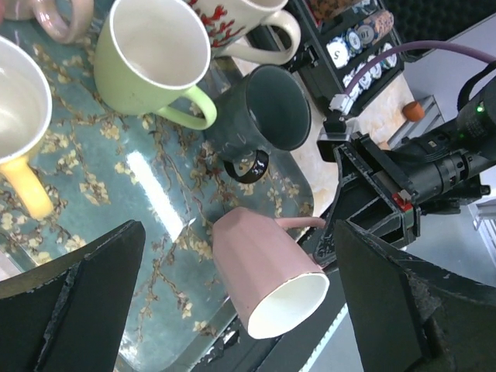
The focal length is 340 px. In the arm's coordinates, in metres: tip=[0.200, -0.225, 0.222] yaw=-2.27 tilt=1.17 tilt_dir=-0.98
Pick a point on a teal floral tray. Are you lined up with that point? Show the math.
Teal floral tray: pixel (126, 168)
Going straight down, the gripper lands at: (119, 245)
Gap right in the picture ≈ 0.000 m
Gap up in the picture ≈ 0.075 m
Picture right, in the arm's axes = (cos(yaw), sin(yaw)) = (cos(-2.27), sin(-2.27)) = (-0.644, -0.765)
Picture up, in the arm's axes = (-sin(yaw), cos(yaw)) = (0.765, -0.644)
Move = gap right · picture right + gap up · picture up = 0.000 · (-0.644, -0.765) + 0.075 · (0.765, -0.644) = (0.057, -0.048) m
New position = tip + move = (0.200, -0.225) + (0.057, -0.048) = (0.257, -0.273) m
Length of the move = √(0.057² + (-0.048)²) = 0.075 m
Lined up (within 0.02 m)? 0.075 ≥ 0.02, so no
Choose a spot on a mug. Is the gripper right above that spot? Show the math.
Mug: pixel (151, 63)
Going straight down, the gripper lands at: (119, 245)
Gap right in the picture ≈ 0.007 m
Gap up in the picture ≈ 0.175 m
Picture right, in the arm's axes = (cos(yaw), sin(yaw)) = (cos(-2.27), sin(-2.27)) = (-0.644, -0.765)
Picture up, in the arm's axes = (-sin(yaw), cos(yaw)) = (0.765, -0.644)
Move = gap right · picture right + gap up · picture up = 0.007 · (-0.644, -0.765) + 0.175 · (0.765, -0.644) = (0.129, -0.118) m
New position = tip + move = (0.200, -0.225) + (0.129, -0.118) = (0.329, -0.343) m
Length of the move = √(0.129² + (-0.118)²) = 0.175 m
Lined up (within 0.02 m)? 0.175 ≥ 0.02, so no
